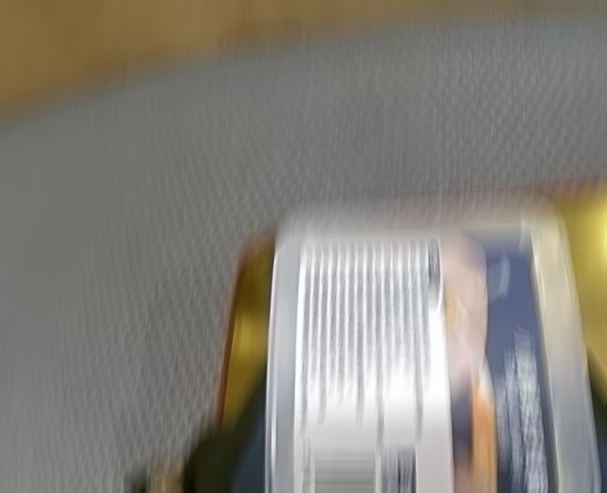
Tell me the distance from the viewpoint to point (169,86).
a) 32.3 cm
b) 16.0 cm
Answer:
a
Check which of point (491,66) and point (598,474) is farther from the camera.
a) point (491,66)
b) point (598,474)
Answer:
a
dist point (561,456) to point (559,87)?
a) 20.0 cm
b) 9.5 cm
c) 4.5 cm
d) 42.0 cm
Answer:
a
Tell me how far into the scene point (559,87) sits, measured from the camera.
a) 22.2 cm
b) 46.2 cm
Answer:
a
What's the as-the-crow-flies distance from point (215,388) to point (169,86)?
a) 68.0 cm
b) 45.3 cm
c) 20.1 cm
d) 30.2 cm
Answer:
c
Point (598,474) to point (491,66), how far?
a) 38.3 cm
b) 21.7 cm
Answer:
b
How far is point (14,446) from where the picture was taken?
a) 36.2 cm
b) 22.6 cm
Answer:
b
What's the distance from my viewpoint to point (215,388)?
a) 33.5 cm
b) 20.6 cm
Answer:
b
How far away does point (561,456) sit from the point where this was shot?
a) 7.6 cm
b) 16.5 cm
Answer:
a
